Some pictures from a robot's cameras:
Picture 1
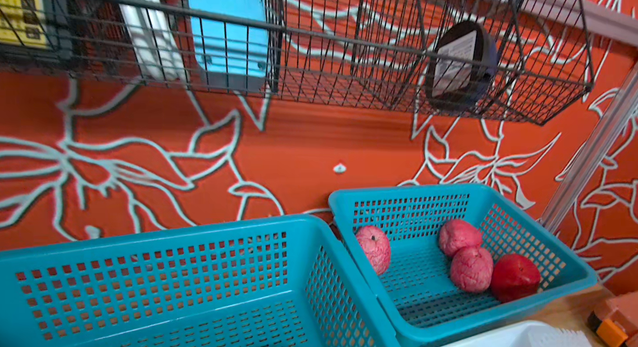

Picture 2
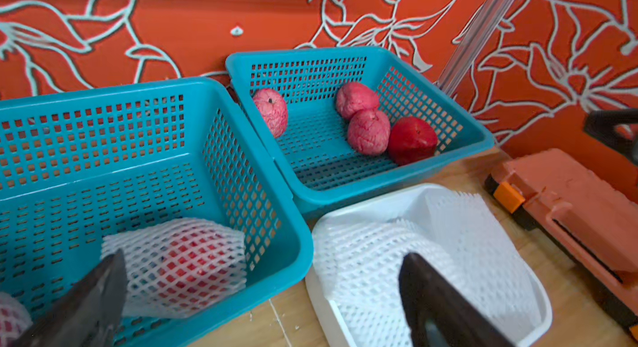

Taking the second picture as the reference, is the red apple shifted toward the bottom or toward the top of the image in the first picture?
toward the bottom
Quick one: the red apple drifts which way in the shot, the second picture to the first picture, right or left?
right
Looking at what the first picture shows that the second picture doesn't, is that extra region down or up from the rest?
up
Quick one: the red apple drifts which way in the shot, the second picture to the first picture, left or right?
right
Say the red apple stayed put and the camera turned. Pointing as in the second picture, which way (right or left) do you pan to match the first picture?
left
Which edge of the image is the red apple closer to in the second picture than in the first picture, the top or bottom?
top
